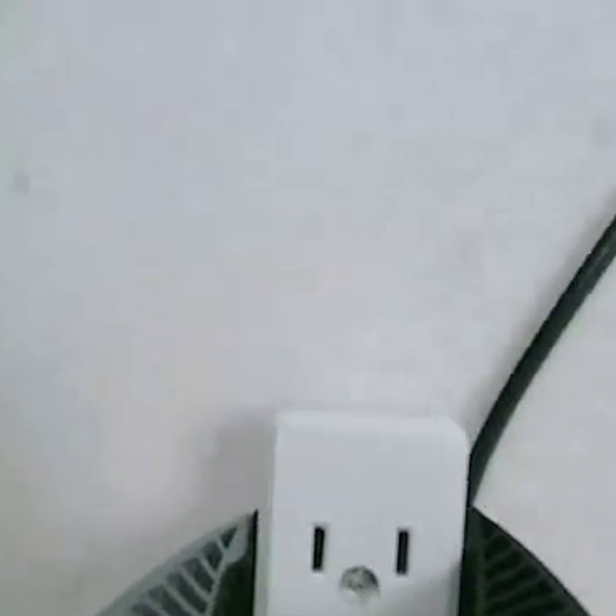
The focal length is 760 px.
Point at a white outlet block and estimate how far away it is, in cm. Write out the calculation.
Pixel: (363, 525)
Edges: (257, 589), (457, 601)
Span in the image = sqrt((457 - 257)^2 + (601 - 589)^2) = 200 px
Real span: about 2.9 cm
Depth = focal length * real span / span in the image = 760 * 2.9 / 200 = 11.0 cm
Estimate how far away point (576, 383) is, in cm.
12.9
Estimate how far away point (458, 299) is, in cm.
13.0
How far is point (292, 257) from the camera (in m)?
0.132
